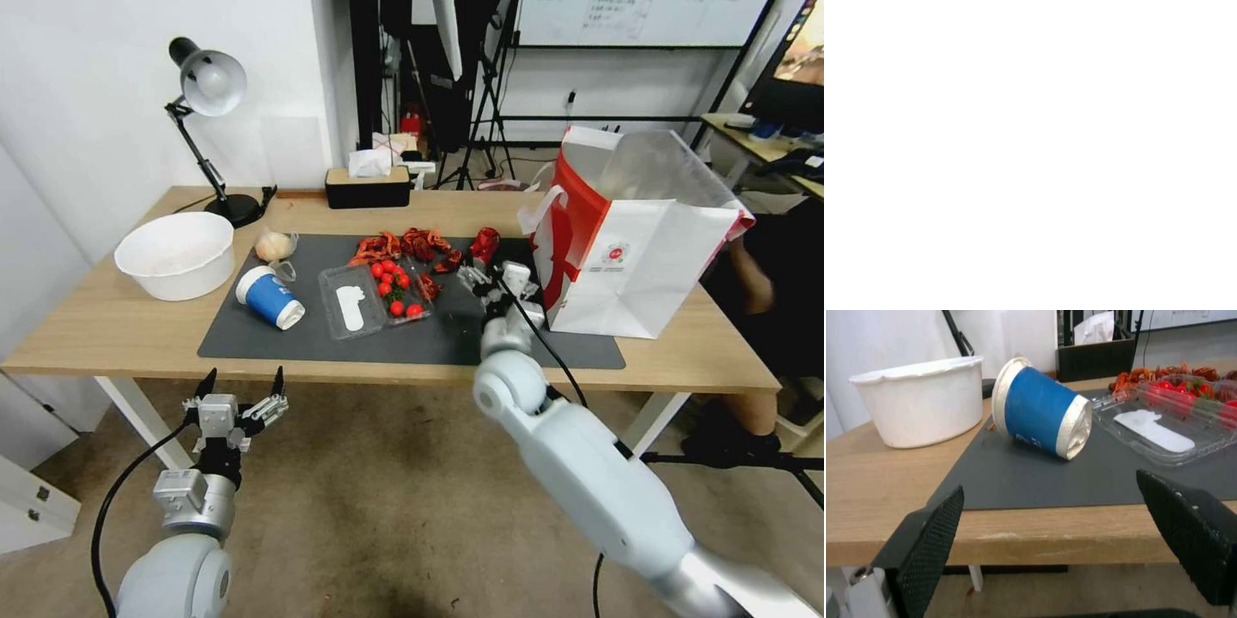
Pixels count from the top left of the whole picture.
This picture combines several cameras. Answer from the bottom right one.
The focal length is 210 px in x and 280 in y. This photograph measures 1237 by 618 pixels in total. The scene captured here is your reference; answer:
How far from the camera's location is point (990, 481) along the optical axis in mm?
238

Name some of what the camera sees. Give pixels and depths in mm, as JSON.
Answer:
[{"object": "blue cup", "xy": [1040, 413], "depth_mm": 246}]

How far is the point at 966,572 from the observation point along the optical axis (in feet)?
3.708

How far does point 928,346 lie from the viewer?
2.414ft

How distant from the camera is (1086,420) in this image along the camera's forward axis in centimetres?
26.0

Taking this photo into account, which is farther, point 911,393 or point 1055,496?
point 911,393

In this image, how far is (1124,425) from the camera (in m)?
0.313

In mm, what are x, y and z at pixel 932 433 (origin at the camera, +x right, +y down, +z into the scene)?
(-159, -42, 339)

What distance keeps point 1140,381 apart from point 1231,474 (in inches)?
8.90

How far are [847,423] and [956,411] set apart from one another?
2.610ft

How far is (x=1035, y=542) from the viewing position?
0.166 metres

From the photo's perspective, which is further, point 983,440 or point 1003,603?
point 1003,603

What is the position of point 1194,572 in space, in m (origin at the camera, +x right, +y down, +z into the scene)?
(0.063, 0.030, 0.078)

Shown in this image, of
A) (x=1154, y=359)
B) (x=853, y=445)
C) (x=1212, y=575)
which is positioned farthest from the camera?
(x=1154, y=359)

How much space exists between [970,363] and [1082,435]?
0.204 metres

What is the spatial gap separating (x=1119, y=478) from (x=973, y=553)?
0.152 metres

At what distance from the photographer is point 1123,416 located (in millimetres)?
337

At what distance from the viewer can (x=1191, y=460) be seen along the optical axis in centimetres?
21.6
